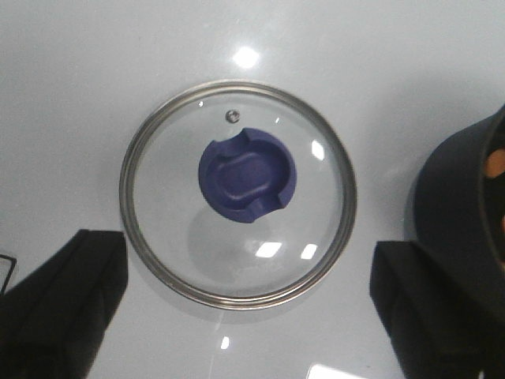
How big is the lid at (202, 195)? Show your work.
Physical span ≈ 17.9 cm
Opposite edges: (120, 195), (355, 195)
Apparent span = 355 − 120 = 235 px
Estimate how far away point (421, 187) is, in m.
0.295
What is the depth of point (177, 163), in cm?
29.6
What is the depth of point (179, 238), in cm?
28.4
